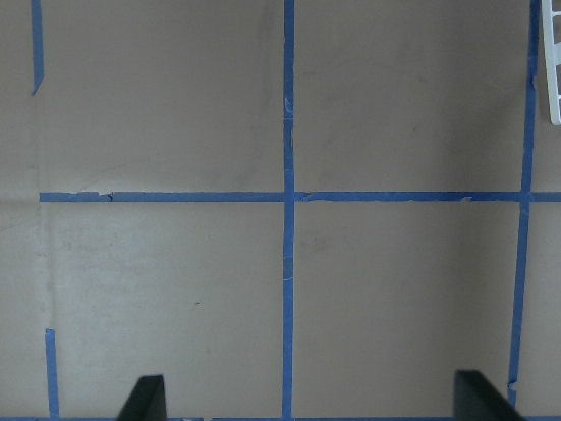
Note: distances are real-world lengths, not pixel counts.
How far from the point at <254, 380> is the point at <483, 45>?
40.9 centimetres.
From the camera's point of view, is the point at <417, 119> more than 70 centimetres away?
No.
From the camera, how far is the point at <513, 197>?
48.2 centimetres.
How far back from the lens is the point at <439, 295>?
49.2 centimetres.
Range to the point at <483, 45>?
46.5 centimetres.
So how far away from us is the point at <550, 329> in this picture?
49.9 centimetres.
